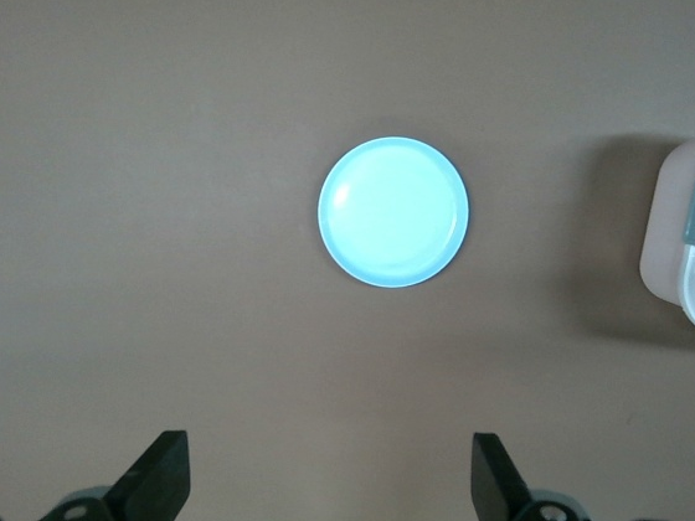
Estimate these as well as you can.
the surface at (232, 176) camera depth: 25 inches
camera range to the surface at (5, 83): 25 inches
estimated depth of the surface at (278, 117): 24 inches
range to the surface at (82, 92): 25 inches
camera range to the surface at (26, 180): 26 inches
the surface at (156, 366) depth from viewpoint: 26 inches
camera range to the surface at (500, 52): 23 inches
